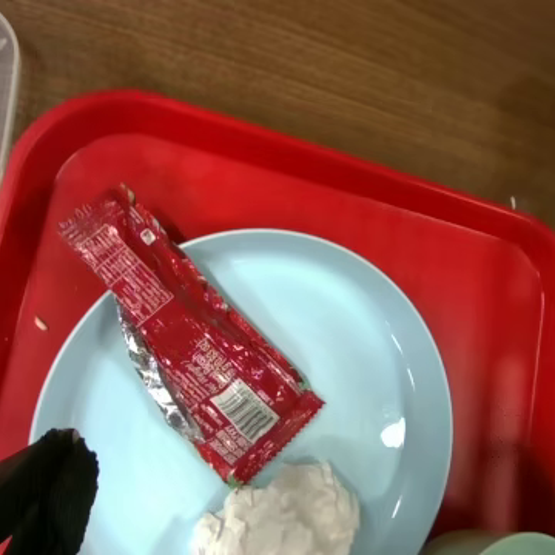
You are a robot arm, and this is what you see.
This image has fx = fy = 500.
**What's the distance to the red wrapper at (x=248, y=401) from the camera position?
(A) 121 mm
(B) 215 mm**
(B)

**Are the gripper and the red wrapper aligned to within 50 mm?
(A) No
(B) Yes**
(A)

